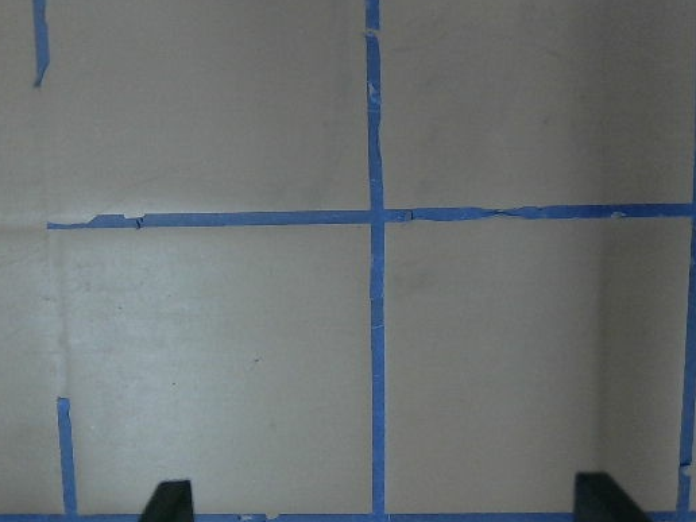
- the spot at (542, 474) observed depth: 48.8 centimetres
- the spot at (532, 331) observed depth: 47.5 centimetres
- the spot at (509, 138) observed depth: 45.9 centimetres
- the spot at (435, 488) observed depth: 49.0 centimetres
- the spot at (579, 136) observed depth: 45.8 centimetres
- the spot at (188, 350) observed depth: 47.9 centimetres
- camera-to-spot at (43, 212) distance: 46.8 centimetres
